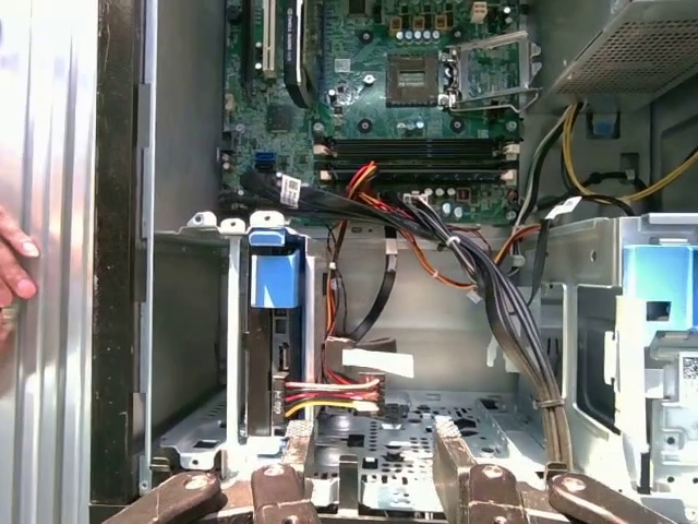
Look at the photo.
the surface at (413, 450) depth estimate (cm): 27.0
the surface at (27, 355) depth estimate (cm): 39.6
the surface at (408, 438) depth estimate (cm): 29.1
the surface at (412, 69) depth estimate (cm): 35.1
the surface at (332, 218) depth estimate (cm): 29.7
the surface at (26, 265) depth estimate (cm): 39.5
